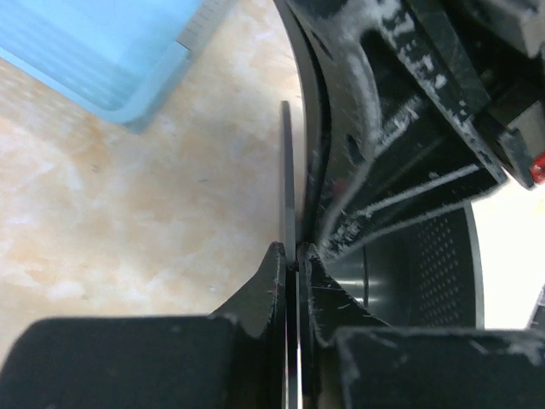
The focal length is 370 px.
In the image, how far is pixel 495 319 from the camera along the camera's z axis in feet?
1.180

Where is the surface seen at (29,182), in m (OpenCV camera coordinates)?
(-0.186, -0.017, 0.291)

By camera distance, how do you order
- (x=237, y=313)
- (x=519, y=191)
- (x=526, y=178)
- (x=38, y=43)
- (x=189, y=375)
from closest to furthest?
1. (x=189, y=375)
2. (x=237, y=313)
3. (x=526, y=178)
4. (x=38, y=43)
5. (x=519, y=191)

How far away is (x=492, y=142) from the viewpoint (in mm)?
93

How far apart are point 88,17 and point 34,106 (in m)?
0.082

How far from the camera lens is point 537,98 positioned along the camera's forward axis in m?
0.080

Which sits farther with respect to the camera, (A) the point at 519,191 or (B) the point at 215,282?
(A) the point at 519,191

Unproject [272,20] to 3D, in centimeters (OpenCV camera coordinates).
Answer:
(0.0, -16.4, 32.8)

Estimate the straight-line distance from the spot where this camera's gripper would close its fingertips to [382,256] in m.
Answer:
0.068

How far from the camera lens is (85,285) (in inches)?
11.65

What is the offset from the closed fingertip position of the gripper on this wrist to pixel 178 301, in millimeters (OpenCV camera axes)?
(-86, 60, 159)

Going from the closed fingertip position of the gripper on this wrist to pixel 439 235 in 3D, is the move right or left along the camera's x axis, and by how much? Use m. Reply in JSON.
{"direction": "right", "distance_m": 0.064}

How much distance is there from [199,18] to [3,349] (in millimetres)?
278

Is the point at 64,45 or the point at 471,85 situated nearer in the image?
the point at 471,85

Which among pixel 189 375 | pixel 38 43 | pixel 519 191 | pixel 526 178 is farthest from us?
pixel 519 191

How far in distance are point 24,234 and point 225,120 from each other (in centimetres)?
17.9

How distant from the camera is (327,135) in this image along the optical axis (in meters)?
0.115

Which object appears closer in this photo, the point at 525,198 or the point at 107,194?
the point at 107,194

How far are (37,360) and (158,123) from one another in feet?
0.972

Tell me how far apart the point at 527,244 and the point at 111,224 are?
1.322ft

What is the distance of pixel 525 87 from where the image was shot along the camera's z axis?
3.24 inches

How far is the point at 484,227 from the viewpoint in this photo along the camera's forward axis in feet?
1.183

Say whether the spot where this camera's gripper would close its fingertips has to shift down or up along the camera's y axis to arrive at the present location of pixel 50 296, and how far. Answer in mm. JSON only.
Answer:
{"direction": "down", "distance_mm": 51}

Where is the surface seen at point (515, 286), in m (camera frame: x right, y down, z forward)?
(0.253, 0.085, 0.365)

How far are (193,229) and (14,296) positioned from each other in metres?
0.140

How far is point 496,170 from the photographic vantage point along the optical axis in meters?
0.111

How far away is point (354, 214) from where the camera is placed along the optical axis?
131 mm
